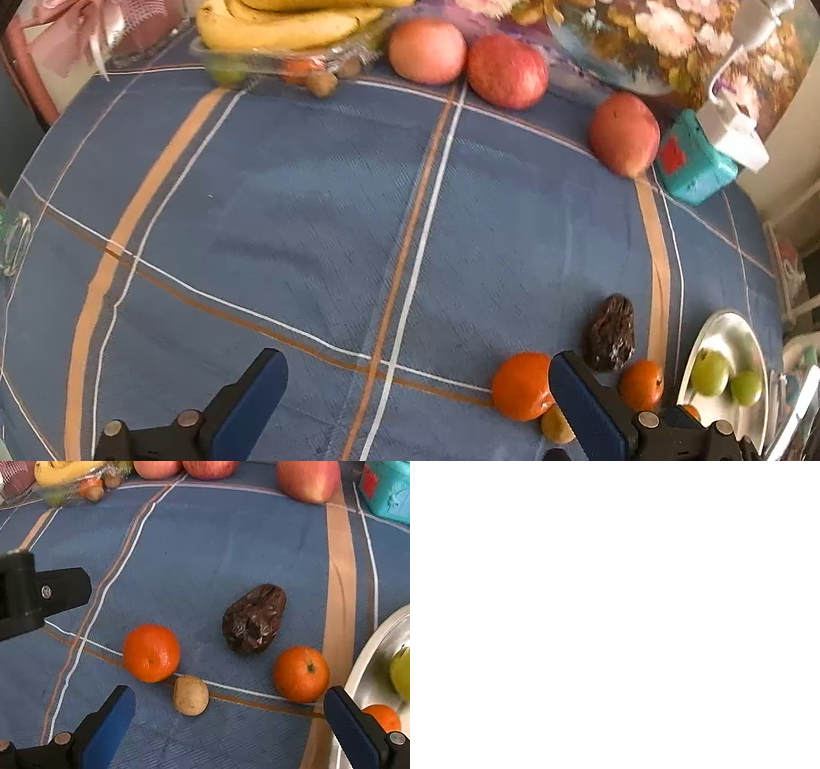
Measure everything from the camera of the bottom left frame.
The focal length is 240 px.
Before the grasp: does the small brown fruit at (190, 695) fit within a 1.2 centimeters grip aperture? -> No
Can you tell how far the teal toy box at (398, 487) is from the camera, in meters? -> 0.184 meters
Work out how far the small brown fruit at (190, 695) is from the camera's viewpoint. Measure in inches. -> 5.4 inches
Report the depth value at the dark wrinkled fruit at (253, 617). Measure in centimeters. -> 14.9 centimeters
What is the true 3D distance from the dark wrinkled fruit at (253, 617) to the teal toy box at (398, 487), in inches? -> 9.0 inches
